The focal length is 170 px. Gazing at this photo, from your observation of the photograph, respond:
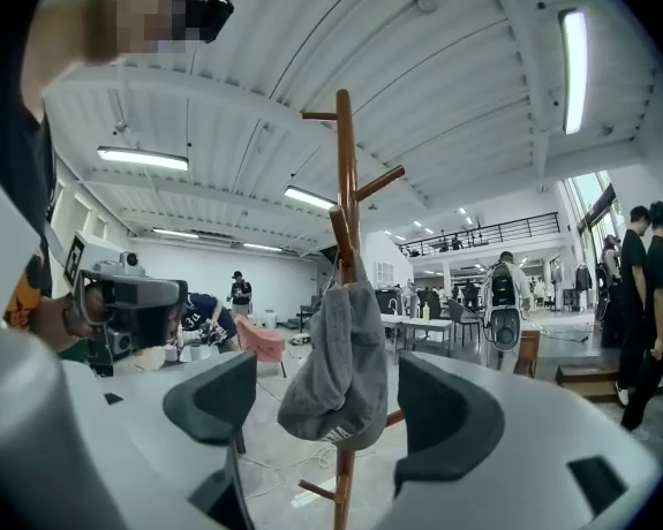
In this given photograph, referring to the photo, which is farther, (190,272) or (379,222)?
(190,272)

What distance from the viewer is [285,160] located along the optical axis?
6.746 feet

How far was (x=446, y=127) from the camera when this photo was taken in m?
1.36

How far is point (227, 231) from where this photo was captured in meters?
4.08

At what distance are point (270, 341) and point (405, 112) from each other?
3.01 m

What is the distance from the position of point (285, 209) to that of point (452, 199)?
3137 millimetres

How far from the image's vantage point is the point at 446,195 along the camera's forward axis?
2.65m

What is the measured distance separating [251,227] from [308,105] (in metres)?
3.67

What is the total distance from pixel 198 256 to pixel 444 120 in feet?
18.89

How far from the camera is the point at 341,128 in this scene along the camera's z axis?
293 millimetres

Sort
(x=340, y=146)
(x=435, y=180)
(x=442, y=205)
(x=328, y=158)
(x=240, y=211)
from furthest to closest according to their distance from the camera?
(x=240, y=211) > (x=442, y=205) > (x=435, y=180) > (x=328, y=158) > (x=340, y=146)

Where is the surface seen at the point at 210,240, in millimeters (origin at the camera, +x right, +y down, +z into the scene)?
(-3340, -692, 4214)

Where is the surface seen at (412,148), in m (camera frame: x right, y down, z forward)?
(0.970, -1.406, 1.758)

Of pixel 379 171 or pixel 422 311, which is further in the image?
pixel 422 311

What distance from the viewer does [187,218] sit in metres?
3.52

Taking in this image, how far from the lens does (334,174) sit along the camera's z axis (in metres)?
2.37

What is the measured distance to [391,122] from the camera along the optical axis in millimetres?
1444
